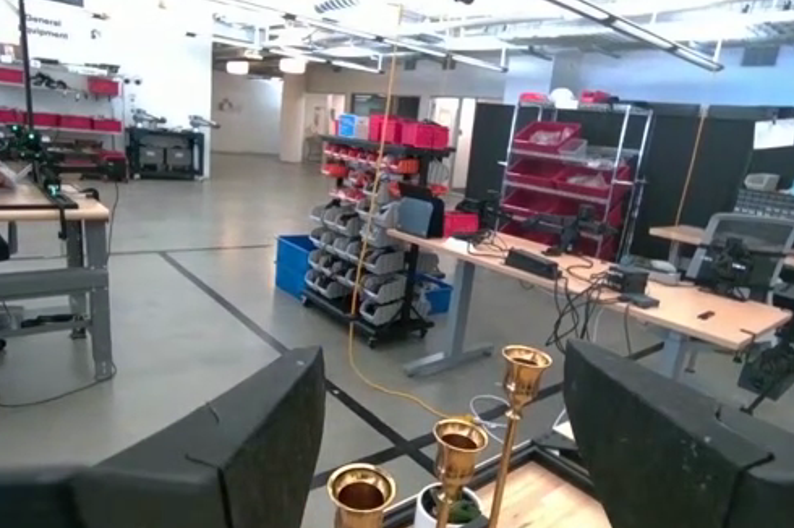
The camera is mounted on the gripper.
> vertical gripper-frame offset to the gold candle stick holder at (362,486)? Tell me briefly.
Estimate: 131mm down.
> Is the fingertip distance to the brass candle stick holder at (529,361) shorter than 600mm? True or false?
true
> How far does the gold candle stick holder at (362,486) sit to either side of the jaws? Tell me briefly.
30mm to the left.
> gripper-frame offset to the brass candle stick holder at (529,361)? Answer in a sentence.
You'd move 75mm to the right, 120mm down and 216mm forward.
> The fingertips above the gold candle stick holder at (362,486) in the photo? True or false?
True.
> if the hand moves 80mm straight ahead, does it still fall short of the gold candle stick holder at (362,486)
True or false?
true
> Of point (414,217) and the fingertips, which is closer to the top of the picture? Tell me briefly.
Point (414,217) is nearer the top of the picture than the fingertips.
